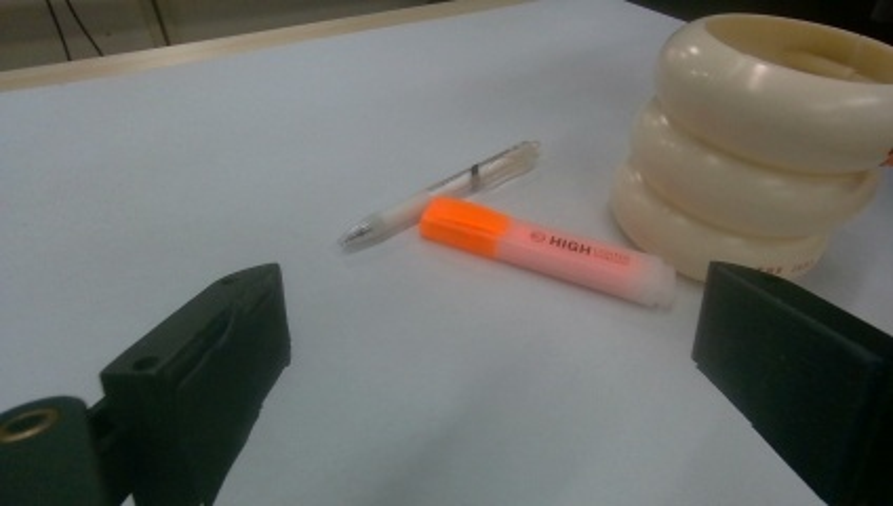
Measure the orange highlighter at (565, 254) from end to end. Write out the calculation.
True span ~ 12.1 cm
Opposite edges: (425, 212), (675, 288)
Span in pixels = sqrt((675 - 425)**2 + (288 - 212)**2) = 261 px
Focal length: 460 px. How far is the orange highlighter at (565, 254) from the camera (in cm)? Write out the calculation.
Depth = focal length * true span / span in pixels = 460 * 12.1 / 261 = 21.3 cm
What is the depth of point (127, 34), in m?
1.22
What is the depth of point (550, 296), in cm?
21.1
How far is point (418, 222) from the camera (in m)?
0.24
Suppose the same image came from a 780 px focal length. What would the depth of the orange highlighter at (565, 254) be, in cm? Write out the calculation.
Depth = focal length * true span / span in pixels = 780 * 12.1 / 261 = 36.2 cm
